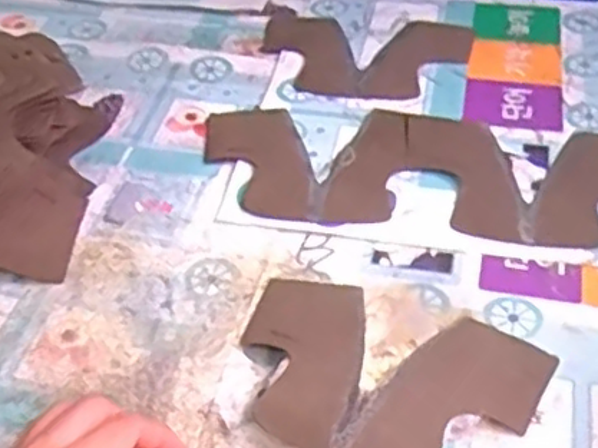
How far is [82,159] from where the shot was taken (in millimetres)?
714

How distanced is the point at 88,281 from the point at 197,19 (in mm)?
395

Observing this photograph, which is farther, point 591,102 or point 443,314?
point 591,102

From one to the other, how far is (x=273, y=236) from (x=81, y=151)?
0.664 ft

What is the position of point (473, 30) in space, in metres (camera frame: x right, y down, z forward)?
(0.178, -0.195, 0.861)

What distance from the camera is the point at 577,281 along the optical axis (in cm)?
58.7

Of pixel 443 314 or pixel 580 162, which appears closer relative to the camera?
pixel 443 314

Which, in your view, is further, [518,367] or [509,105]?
[509,105]

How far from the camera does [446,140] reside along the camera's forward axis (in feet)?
2.313

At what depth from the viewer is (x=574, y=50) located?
0.812 meters

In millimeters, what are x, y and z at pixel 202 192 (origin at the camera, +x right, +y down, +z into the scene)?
(-77, -25, 675)

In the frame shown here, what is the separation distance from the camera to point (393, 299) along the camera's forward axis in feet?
1.874

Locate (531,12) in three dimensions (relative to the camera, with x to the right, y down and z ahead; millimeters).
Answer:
(238, -216, 871)

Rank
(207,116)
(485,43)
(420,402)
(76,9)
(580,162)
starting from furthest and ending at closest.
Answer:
(76,9) > (485,43) > (207,116) > (580,162) > (420,402)

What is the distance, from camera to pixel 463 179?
661 mm

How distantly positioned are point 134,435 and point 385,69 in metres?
0.471

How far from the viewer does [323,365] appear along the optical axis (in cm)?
50.7

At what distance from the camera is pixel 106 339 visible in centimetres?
56.4

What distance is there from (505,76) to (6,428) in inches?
20.75

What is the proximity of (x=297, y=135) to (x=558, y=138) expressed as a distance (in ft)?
0.721

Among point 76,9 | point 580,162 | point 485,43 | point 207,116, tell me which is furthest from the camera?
point 76,9

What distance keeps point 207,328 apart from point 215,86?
11.67 inches

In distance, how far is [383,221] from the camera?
63.6 cm
